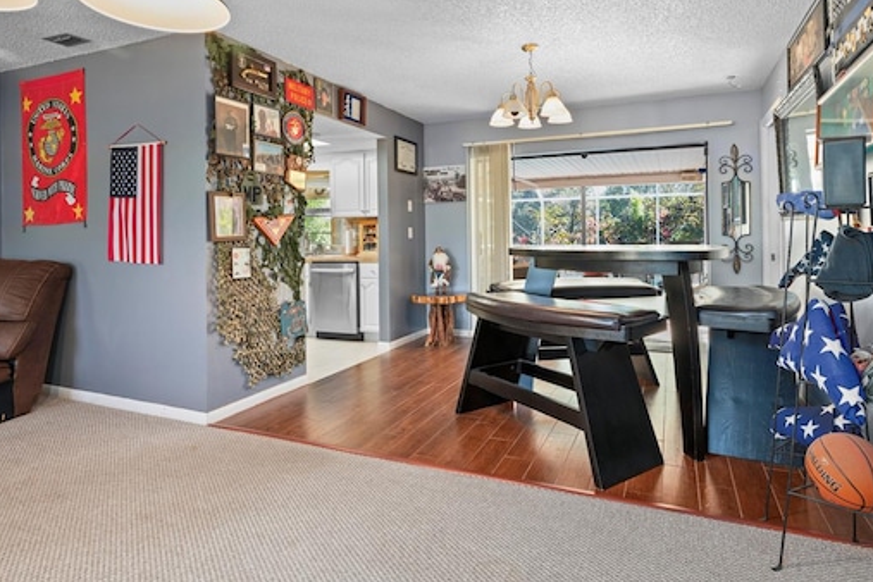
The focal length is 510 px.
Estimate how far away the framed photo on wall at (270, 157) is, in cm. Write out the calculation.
Edge pixels: (268, 140), (268, 174)
Physical size ≈ 23.9 cm
Apparent size = 174 - 140 = 34 px
Depth = focal length × physical size / apparent size = 510 × 23.9 / 34 = 358.5 cm
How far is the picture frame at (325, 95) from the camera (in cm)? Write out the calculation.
Edge pixels: (325, 80), (325, 115)
Physical size ≈ 29.7 cm
Apparent size = 115 - 80 = 35 px
Depth = focal length × physical size / apparent size = 510 × 29.7 / 35 = 432.8 cm
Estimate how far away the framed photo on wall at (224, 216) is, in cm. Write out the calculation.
Edge pixels: (226, 192), (226, 241)
Physical size ≈ 31.2 cm
Apparent size = 241 - 192 = 49 px
Depth = focal length × physical size / apparent size = 510 × 31.2 / 49 = 324.7 cm
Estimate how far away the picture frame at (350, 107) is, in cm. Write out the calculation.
Edge pixels: (338, 88), (364, 126)
Physical size ≈ 41.2 cm
Apparent size = √((364 - 338)² + (126 - 88)²) = 46 px
Depth = focal length × physical size / apparent size = 510 × 41.2 / 46 = 456.8 cm
